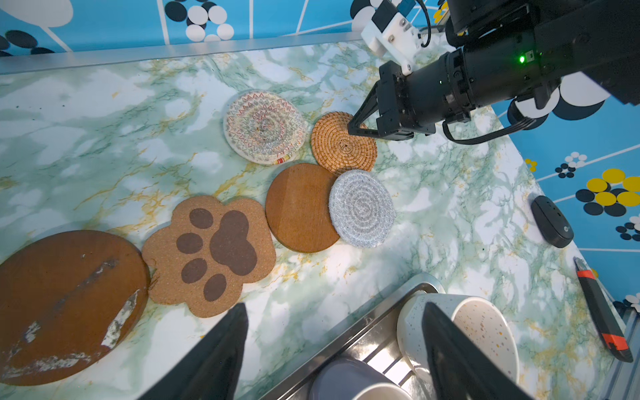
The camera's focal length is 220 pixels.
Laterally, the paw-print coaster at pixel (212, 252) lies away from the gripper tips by 127 mm left.
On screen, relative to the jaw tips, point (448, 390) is lower.
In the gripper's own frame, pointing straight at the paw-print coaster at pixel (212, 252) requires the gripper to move down.
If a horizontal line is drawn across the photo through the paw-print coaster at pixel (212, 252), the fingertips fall below it.
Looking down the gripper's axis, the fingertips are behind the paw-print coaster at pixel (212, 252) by 122 mm.
